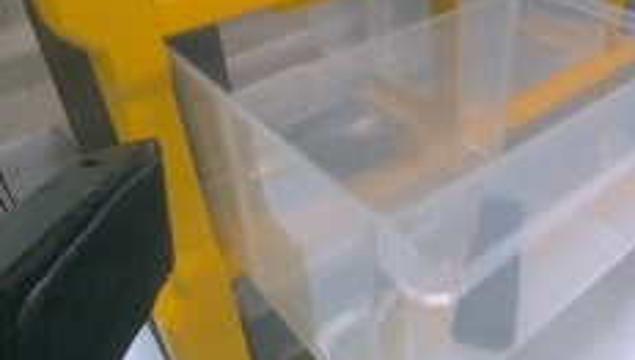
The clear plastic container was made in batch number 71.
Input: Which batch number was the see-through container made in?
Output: The see-through container was made in batch number 71.
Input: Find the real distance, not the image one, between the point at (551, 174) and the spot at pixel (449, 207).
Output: Approximately 3 cm.
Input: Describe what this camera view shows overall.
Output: A clear plastic container takes up much of the view, with yellow frame parts beside and behind it. A dark, blocky part that looks like a gripper finger reaches in from the left edge. The picture is rather blurry, and the background is mostly grey and white.
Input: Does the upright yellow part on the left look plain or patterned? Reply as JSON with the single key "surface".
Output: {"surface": "plain"}
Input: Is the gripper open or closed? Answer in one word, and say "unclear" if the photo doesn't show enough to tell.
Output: Unclear
